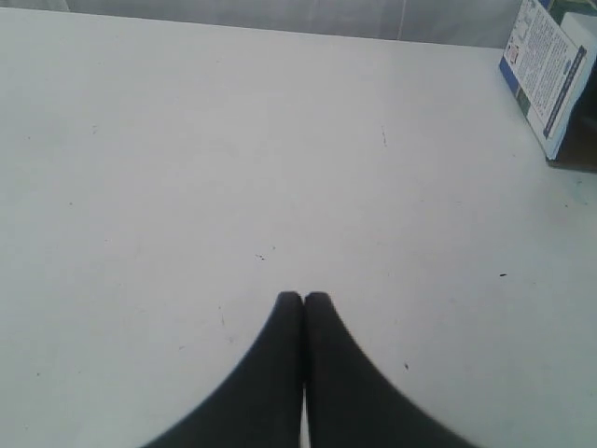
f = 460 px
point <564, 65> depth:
48.2 centimeters
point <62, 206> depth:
43.2 centimeters
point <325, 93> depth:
59.8 centimeters
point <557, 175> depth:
50.0 centimeters
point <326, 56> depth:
67.1 centimeters
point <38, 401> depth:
30.4 centimeters
